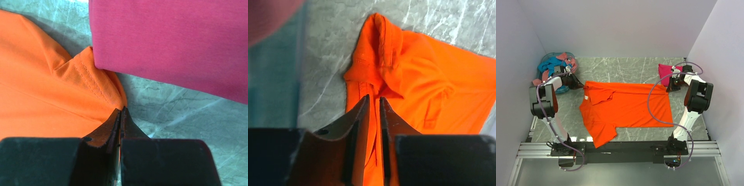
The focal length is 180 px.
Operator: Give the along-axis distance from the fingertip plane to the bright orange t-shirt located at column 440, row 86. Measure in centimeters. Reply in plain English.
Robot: 8.7 cm from the fingertips.
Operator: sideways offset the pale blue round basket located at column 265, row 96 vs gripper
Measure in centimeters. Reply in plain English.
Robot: Roughly 8.3 cm to the left.
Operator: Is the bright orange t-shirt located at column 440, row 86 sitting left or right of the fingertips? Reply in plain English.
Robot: Right, as far as I can tell.
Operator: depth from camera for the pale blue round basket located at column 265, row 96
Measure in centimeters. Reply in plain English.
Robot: The depth is 13.3 cm.
